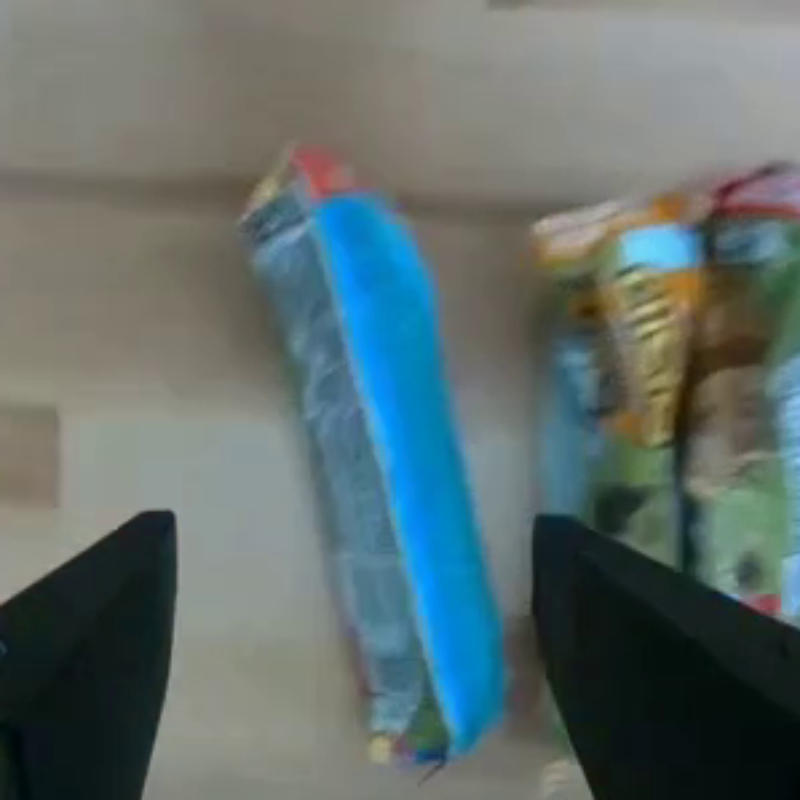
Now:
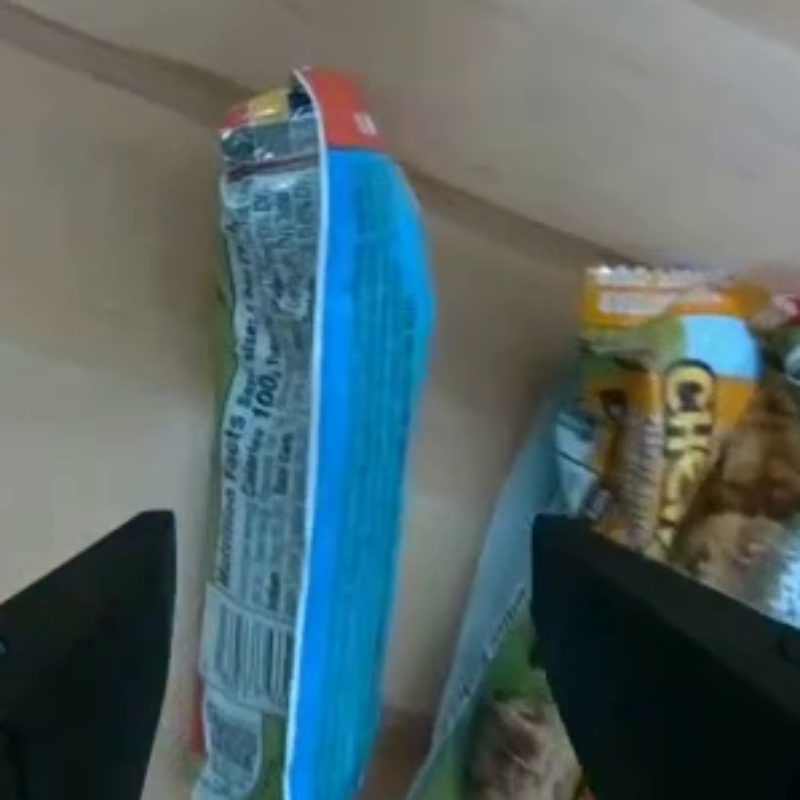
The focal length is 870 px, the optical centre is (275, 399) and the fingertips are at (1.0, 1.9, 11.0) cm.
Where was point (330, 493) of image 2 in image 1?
[396, 449]
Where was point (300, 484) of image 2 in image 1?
[371, 449]
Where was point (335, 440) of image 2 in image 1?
[386, 407]
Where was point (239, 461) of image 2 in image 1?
[326, 446]
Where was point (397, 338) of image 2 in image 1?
[409, 319]
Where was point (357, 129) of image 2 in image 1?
[336, 181]
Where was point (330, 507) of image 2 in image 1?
[399, 459]
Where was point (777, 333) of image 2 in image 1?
[706, 224]
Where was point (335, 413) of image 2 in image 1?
[379, 388]
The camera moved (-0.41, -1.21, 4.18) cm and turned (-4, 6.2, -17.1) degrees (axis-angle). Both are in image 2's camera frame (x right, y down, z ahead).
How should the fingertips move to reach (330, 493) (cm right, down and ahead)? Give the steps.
Match in image 1: (396, 449)
Lens distortion: small
Corrected for the turn = (396, 449) rotated by (4, -6.2, 17.1) degrees = (291, 408)
Disparity in y = 408 - 493 = -85 px
Pixels from centre = 408 - 399 = 9 px
Depth = (focal length * move down - pixels from centre * move ahead) / disparity = (870 * (-1.21) - 9 * 4.18) / (-85) = (-1052.7 - 37.62) / (-85) = -1090.32 / (-85) = 12.8 cm
Right of the camera = (x - centre x) * depth / focal length = (330 - 275) * 12.8 / 870 = 0.8 cm
Down from the camera = (y - centre y) * depth / focal length = (493 - 399) * 12.8 / 870 = 1.4 cm
Offset = (right, down, depth) - fingertips = (0.8, 1.4, 12.8) - (1.0, 1.9, 11.0) = (-0.2, -0.5, 1.8) cm
Between the fingers? no
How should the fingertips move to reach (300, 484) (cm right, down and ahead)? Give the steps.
Match in image 1: (371, 449)
Lens distortion: small
Corrected for the turn = (371, 449) rotated by (4, -6.2, 17.1) degrees = (268, 401)
Disparity in y = 401 - 484 = -83 px
Pixels from centre = 401 - 399 = 2 px
Depth = (focal length * move down - pixels from centre * move ahead) / disparity = (870 * (-1.21) - 2 * 4.18) / (-83) = (-1052.7 - 8.36) / (-83) = -1061.06 / (-83) = 12.8 cm
Right of the camera = (x - centre x) * depth / focal length = (300 - 275) * 12.8 / 870 = 0.4 cm
Down from the camera = (y - centre y) * depth / focal length = (484 - 399) * 12.8 / 870 = 1.3 cm
Offset = (right, down, depth) - fingertips = (0.4, 1.3, 12.8) - (1.0, 1.9, 11.0) = (-0.6, -0.6, 1.8) cm
Between the fingers? no
